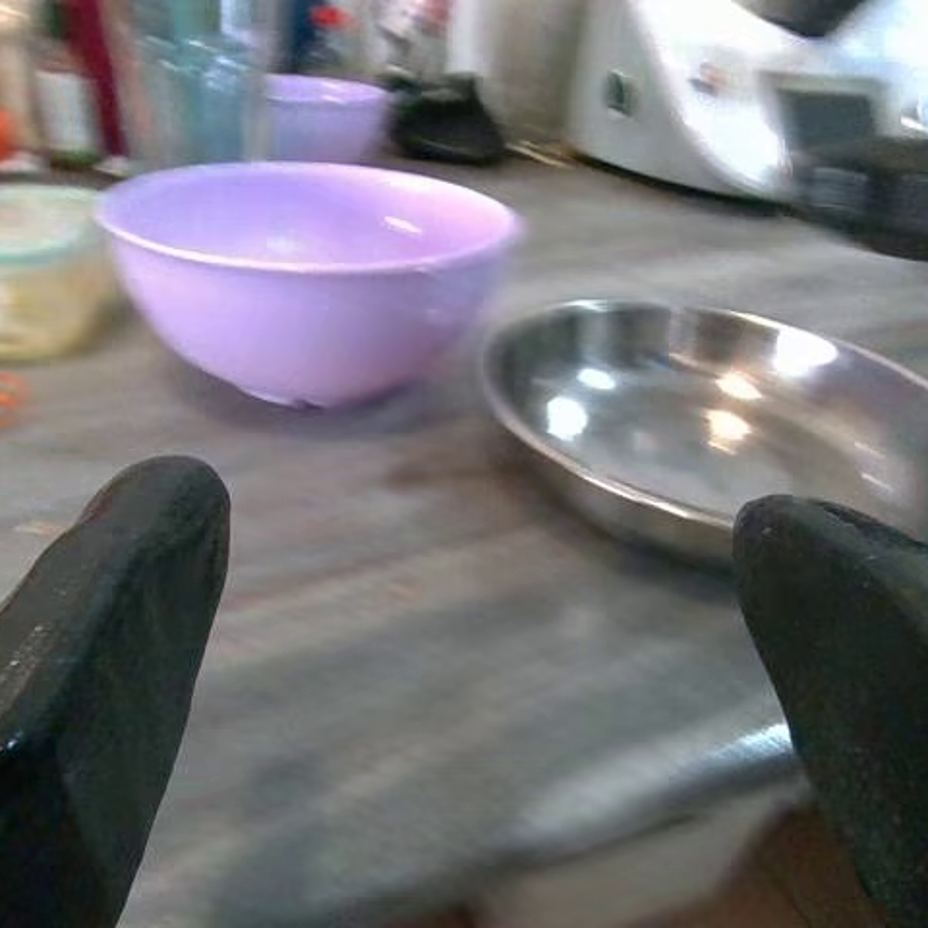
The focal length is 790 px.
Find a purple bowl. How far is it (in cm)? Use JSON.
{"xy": [312, 285], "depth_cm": 21.3}
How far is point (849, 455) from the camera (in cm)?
25.7
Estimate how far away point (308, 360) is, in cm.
23.8
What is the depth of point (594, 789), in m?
0.153
